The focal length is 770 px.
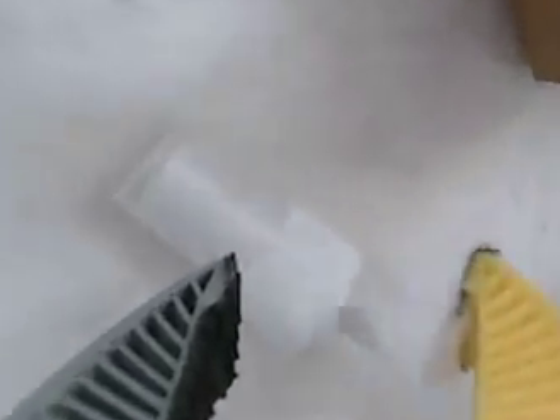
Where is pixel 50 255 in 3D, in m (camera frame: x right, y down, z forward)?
(-0.042, 0.008, 0.141)

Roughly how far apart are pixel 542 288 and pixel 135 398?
0.10m

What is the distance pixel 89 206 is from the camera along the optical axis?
0.14 m

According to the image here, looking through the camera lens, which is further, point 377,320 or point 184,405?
point 377,320

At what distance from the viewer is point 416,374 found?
161mm

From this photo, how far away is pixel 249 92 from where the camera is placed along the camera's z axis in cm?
14.5

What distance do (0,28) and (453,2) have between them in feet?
0.28

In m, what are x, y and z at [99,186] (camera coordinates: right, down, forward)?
(-0.033, -0.004, 0.141)

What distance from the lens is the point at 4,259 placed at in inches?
5.49

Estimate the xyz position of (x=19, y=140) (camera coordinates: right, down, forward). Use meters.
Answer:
(-0.046, -0.012, 0.137)

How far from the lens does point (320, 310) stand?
154 mm

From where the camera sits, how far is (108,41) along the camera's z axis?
0.452ft

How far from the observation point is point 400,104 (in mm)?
152

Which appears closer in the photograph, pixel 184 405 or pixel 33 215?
pixel 184 405

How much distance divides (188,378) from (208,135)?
0.179ft

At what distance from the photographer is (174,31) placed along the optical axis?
5.51 inches

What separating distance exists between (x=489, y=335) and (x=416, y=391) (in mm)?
57

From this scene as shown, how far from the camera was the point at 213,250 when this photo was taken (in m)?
0.15

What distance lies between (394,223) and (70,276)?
0.06 metres

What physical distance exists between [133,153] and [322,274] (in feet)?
0.14

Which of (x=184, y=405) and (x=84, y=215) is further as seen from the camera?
(x=84, y=215)
